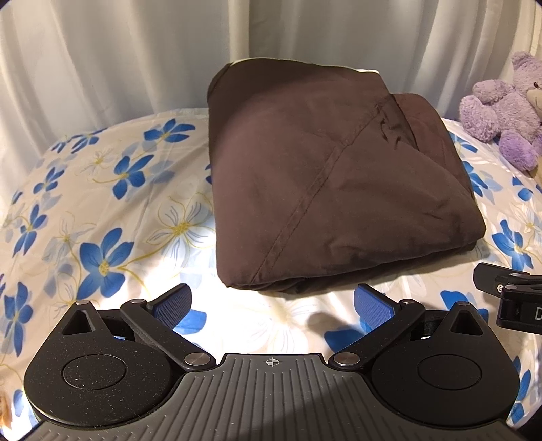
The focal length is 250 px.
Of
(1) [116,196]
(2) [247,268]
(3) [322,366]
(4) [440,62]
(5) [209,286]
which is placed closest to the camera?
(3) [322,366]

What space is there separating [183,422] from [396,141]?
31.1 cm

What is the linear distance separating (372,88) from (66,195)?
0.55m

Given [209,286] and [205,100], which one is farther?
[205,100]

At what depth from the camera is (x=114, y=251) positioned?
285 mm

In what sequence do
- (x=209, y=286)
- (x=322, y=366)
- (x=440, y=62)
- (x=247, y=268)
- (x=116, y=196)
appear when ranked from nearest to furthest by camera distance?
(x=322, y=366) → (x=247, y=268) → (x=209, y=286) → (x=116, y=196) → (x=440, y=62)

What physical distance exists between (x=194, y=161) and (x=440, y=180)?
13.71 inches

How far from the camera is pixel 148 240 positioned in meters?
0.30

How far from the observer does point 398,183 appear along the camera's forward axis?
20.9cm

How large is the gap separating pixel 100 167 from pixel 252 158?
1.114 ft

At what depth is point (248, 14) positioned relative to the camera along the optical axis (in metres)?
0.37

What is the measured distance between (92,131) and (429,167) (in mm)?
756

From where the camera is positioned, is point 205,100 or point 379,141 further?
point 205,100

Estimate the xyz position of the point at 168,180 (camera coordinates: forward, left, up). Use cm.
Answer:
(36.1, 15.5, 7.2)

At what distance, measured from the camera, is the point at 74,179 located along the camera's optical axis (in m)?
0.38

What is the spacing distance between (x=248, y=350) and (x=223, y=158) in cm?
20.1

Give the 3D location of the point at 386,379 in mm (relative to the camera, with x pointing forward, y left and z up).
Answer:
(52, -31, -40)

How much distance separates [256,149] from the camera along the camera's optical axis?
24.5 cm

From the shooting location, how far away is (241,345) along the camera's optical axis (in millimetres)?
224

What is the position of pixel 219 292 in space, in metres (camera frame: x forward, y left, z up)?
(0.258, 0.053, -0.069)

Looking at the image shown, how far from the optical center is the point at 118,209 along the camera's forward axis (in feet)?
1.08

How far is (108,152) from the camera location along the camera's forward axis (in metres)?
0.42
